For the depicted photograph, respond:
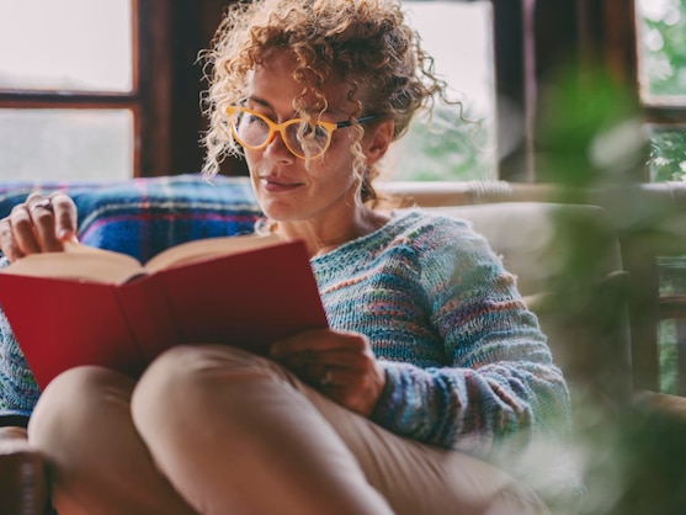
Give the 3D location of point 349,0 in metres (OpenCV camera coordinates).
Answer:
(0.01, -0.42, 1.37)

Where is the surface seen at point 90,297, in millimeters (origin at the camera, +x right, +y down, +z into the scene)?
(-269, 43, 890)

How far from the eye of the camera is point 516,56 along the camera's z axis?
2.29 m

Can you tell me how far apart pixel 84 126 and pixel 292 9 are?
885 millimetres

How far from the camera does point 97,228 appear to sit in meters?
1.54

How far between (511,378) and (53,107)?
55.5 inches

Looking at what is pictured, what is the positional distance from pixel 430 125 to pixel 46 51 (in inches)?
40.8

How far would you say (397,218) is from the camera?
4.57 feet

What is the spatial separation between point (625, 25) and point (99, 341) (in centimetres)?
179

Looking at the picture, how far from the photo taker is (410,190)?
1751mm

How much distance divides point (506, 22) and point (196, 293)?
1.69 m

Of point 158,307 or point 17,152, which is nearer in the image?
point 158,307

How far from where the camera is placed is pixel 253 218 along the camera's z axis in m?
1.65

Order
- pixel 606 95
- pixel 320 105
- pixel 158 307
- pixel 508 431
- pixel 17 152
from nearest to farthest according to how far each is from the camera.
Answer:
pixel 606 95
pixel 158 307
pixel 508 431
pixel 320 105
pixel 17 152

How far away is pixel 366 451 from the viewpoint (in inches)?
35.8

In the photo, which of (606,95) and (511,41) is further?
(511,41)

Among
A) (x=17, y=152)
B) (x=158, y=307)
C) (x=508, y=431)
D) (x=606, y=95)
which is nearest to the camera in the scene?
(x=606, y=95)

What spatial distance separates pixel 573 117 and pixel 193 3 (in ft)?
6.21

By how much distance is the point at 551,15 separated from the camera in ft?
7.33

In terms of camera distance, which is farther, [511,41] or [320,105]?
[511,41]

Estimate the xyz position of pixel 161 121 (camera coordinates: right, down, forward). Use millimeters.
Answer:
(-444, -334, 2047)

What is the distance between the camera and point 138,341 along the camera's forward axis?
0.93 meters

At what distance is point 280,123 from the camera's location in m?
1.28
